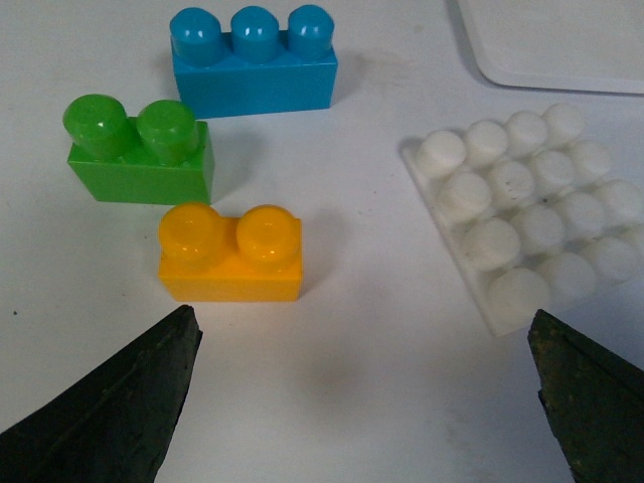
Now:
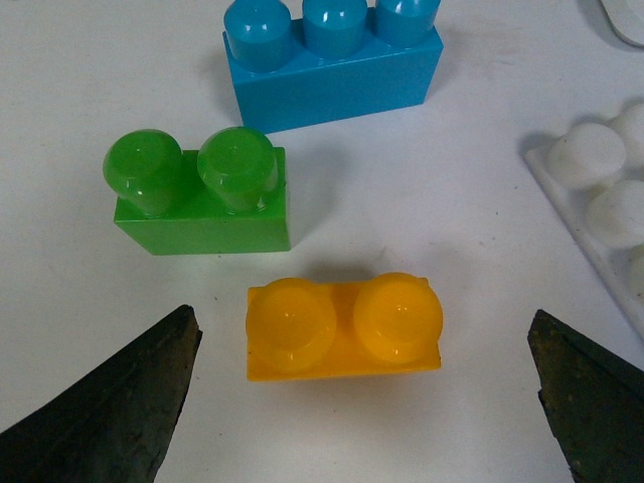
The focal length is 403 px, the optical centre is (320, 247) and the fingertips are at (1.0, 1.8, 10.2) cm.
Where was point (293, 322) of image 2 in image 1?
[191, 227]
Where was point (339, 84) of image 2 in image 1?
[259, 83]
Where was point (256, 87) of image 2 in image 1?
[193, 78]
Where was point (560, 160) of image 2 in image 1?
[422, 155]
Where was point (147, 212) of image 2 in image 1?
[96, 159]
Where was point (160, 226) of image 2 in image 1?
[104, 170]
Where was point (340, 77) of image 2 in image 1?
[259, 78]
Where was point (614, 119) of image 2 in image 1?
[466, 131]
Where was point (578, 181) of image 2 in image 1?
[433, 171]
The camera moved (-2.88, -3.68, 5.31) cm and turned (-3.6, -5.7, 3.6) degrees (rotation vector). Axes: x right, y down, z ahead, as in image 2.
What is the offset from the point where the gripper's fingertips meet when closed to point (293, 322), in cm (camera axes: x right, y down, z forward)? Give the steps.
Match in image 1: (191, 227)
Lens distortion: small
With the camera's turn undone = (191, 227) rotated by (3.6, 5.7, -3.6) degrees = (232, 209)
Disparity in y = 209 - 322 = -113 px
Pixels from centre = 209 - 247 = -38 px
Depth = (focal length × move down - pixels from centre × move ahead) / disparity = (403 × (-3.68) - (-38) × 5.31) / (-113) = (-1483.04 - (-201.78)) / (-113) = -1281.26 / (-113) = 11.3 cm
Right of the camera = (x - centre x) × depth / focal length = (293 - 320) × 11.3 / 403 = -0.8 cm
Down from the camera = (y - centre y) × depth / focal length = (322 - 247) × 11.3 / 403 = 2.1 cm
From the fingertips = (right, down, depth) - fingertips = (-0.8, 2.1, 11.3) - (1.0, 1.8, 10.2) = (-1.8, 0.3, 1.1) cm
Would closing now pinch that exact spot? maybe
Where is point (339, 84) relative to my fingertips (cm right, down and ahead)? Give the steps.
Match in image 1: (259, 83)
Lens distortion: small
With the camera's turn undone = (259, 83) rotated by (3.6, 5.7, -3.6) degrees = (287, 58)
Disparity in x = 287 - 339 = -52 px
Pixels from centre = 287 - 320 = -33 px
Depth = (focal length × move right - pixels from centre × move ahead) / disparity = (403 × (-2.88) - (-33) × 5.31) / (-52) = (-1160.64 - (-175.23)) / (-52) = -985.41 / (-52) = 19.0 cm
Right of the camera = (x - centre x) × depth / focal length = (339 - 320) × 19.0 / 403 = 0.9 cm
Down from the camera = (y - centre y) × depth / focal length = (84 - 247) × 19.0 / 403 = -7.7 cm
From the fingertips = (right, down, depth) - fingertips = (0.9, -7.7, 19.0) - (1.0, 1.8, 10.2) = (-0.1, -9.5, 8.8) cm
Would closing now pinch that exact spot? no
